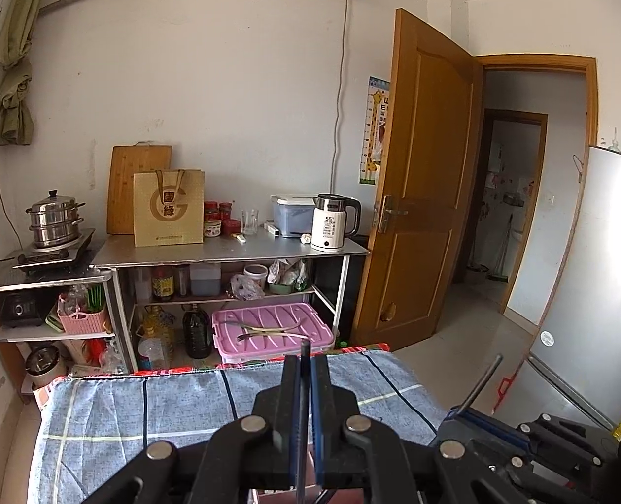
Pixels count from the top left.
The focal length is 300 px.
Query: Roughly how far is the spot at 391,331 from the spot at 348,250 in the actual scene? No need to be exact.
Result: about 0.7 meters
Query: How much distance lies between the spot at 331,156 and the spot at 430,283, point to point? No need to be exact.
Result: about 1.0 meters
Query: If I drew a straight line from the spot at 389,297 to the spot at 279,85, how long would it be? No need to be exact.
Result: about 1.3 meters
